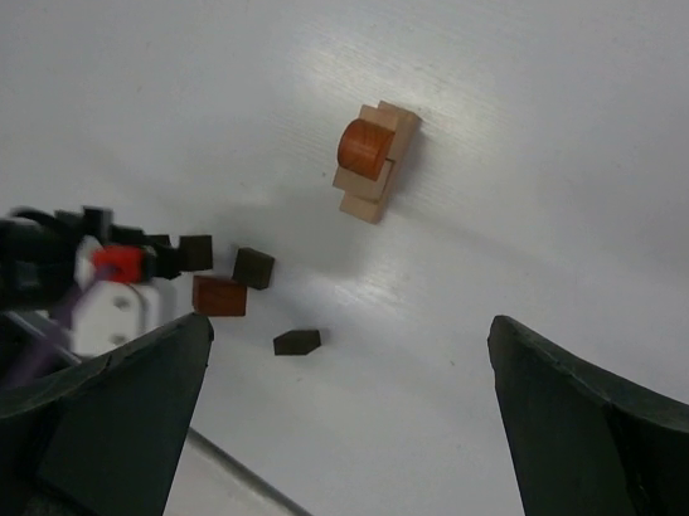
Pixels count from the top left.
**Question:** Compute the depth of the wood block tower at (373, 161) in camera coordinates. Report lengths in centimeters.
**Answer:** 33.3 centimeters

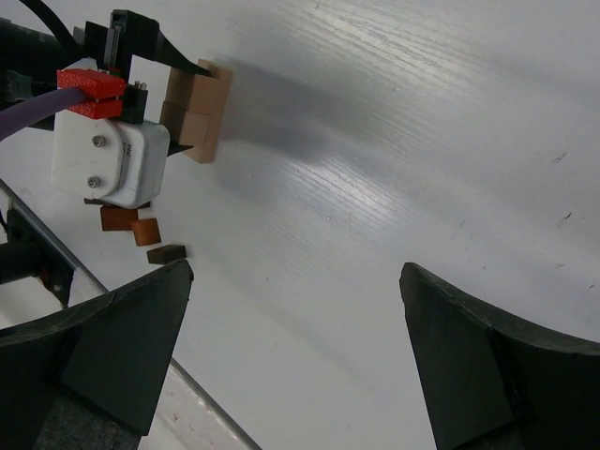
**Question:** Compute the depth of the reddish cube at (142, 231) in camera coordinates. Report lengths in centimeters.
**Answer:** 42.4 centimeters

